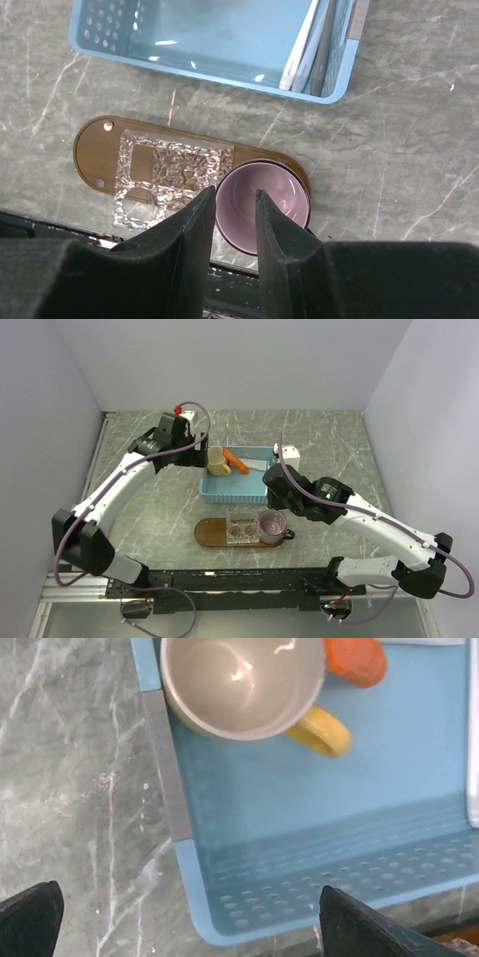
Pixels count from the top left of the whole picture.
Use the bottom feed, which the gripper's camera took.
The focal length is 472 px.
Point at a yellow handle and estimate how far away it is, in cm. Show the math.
Pixel: (324, 733)
Endpoints: (300, 720), (348, 744)
Apparent size = sqrt((348 - 300)^2 + (744 - 720)^2) = 54 px
True size: about 3.0 cm
Distance = focal length * true size / apparent size = 472 * 3.0 / 54 = 26.2 cm
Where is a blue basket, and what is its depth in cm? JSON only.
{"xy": [401, 882], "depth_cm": 29.4}
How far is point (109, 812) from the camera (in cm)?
32.6
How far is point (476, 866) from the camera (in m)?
0.30
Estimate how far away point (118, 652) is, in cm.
31.2
